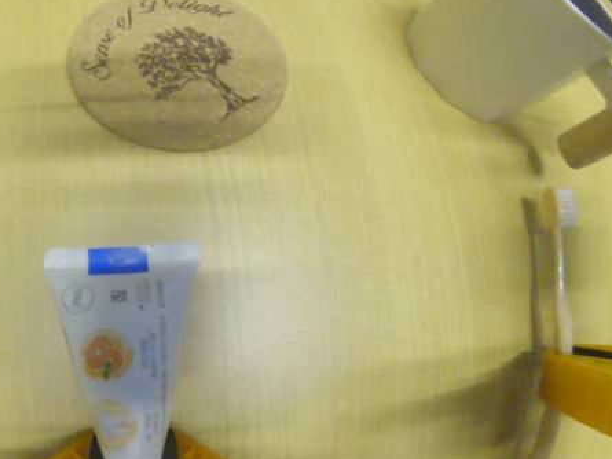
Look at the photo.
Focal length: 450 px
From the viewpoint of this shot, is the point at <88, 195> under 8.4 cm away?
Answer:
no
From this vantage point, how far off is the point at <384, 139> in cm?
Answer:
18.9 cm
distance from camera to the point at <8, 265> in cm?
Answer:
11.8 cm
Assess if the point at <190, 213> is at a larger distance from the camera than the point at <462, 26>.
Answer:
no
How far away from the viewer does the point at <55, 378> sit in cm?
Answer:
11.7 cm
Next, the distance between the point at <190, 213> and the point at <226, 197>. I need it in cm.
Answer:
1.5 cm
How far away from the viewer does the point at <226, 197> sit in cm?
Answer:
15.4 cm
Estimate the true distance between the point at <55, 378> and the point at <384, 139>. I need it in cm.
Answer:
16.9 cm
